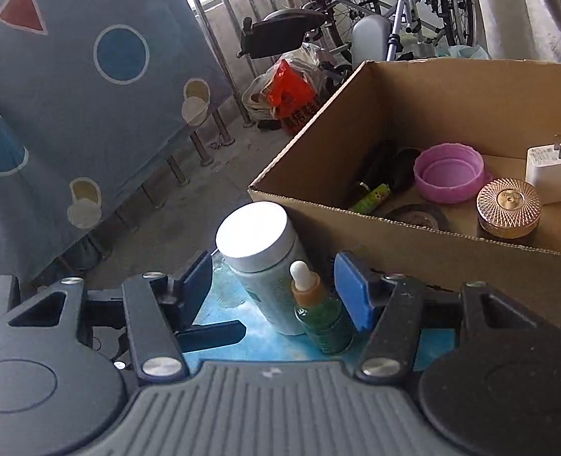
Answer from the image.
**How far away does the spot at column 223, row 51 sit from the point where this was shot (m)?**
1.52 m

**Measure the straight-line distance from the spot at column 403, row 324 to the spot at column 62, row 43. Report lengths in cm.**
131 cm

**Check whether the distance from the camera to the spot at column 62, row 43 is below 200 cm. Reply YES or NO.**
YES

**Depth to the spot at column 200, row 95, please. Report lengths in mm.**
1443 mm

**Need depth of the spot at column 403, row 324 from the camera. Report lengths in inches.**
3 in

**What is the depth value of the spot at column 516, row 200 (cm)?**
26 cm

